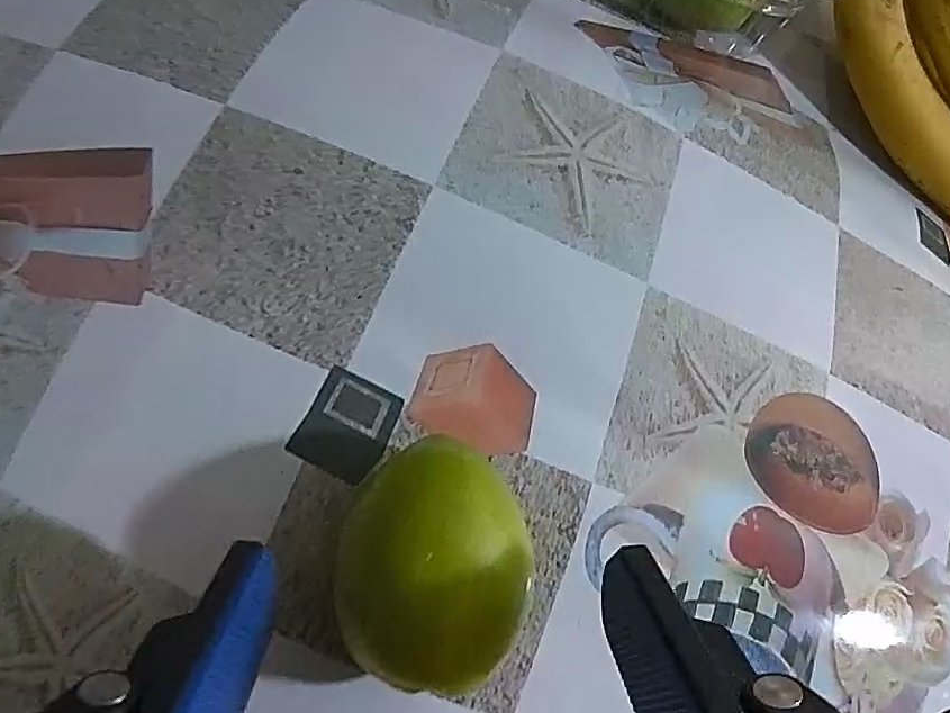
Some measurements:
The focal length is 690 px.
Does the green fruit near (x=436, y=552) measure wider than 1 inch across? Yes
